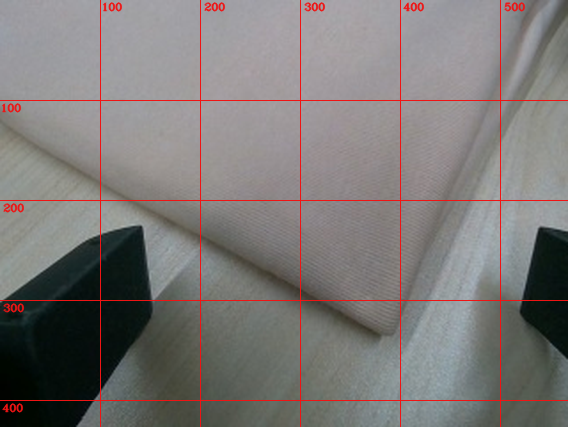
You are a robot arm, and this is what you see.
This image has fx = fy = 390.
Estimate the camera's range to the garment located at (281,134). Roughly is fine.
about 5 inches

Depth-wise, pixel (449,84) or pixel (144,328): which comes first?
pixel (144,328)

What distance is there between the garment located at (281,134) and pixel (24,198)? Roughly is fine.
about 3 inches

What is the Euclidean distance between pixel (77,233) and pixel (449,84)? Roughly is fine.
about 5 inches

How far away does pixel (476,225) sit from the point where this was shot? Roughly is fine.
about 4 inches

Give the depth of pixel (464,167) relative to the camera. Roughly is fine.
about 4 inches

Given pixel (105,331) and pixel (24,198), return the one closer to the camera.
pixel (105,331)

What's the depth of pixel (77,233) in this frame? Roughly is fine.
about 4 inches

